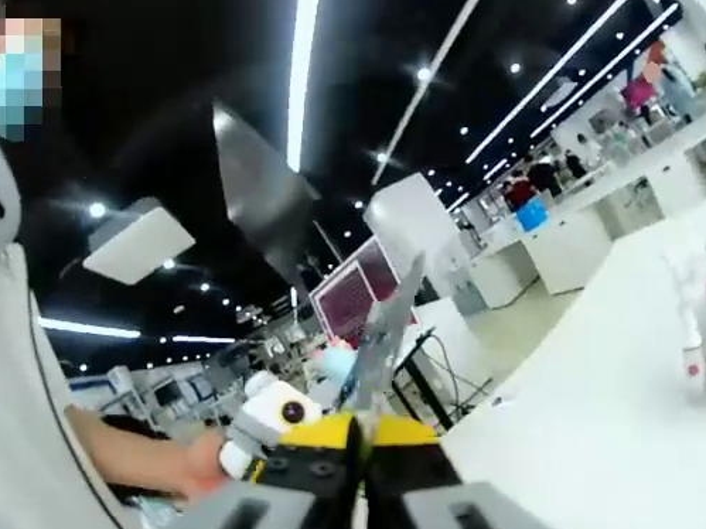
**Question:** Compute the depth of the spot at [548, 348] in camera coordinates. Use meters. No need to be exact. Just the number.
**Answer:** 0.53

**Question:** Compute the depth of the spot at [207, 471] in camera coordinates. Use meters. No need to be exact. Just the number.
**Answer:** 0.20

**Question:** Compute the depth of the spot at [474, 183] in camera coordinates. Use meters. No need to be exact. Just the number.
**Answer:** 5.19

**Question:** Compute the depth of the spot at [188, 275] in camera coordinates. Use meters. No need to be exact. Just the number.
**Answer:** 3.94

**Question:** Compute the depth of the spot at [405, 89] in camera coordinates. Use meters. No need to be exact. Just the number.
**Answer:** 3.04

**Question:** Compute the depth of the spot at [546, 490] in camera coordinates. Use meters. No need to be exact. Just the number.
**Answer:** 0.21

